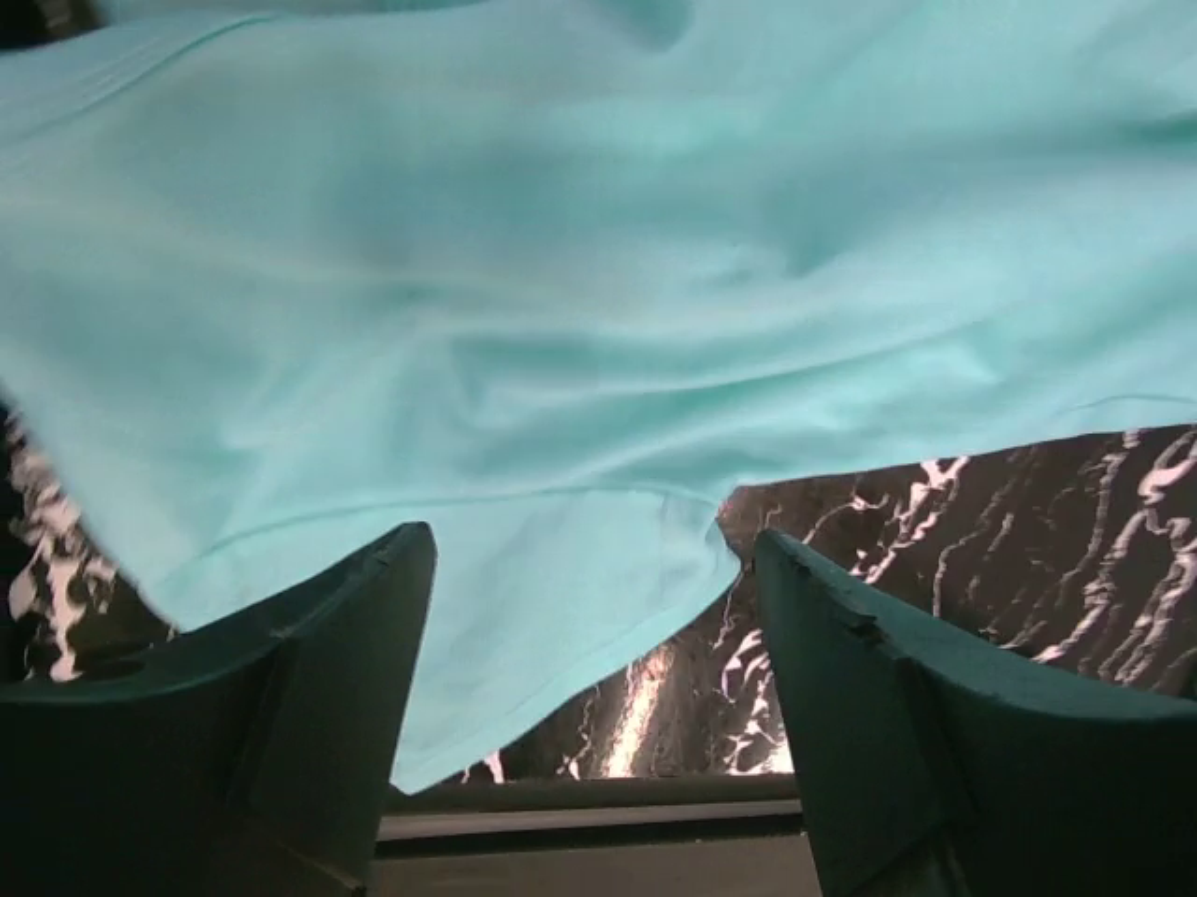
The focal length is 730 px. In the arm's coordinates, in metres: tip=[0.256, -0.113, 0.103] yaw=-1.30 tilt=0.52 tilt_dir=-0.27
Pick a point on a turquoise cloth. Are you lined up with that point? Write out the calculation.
Turquoise cloth: at (526, 275)
Where the gripper would land: (512, 398)
Gap right in the image ≈ 0.005 m
Gap up in the image ≈ 0.038 m
Image right, in the arm's axes = (cos(yaw), sin(yaw)) = (cos(-1.30), sin(-1.30)) = (0.267, -0.964)
Image up, in the arm's axes = (-sin(yaw), cos(yaw)) = (0.964, 0.267)
Move = gap right × image right + gap up × image up = 0.005 × (0.267, -0.964) + 0.038 × (0.964, 0.267) = (0.038, 0.005) m
New position = tip + move = (0.256, -0.113) + (0.038, 0.005) = (0.294, -0.108) m
Distance to move = √(0.038² + 0.005²) = 0.038 m
Lined up (within 0.02 m)? 0.038 ≥ 0.02, so no
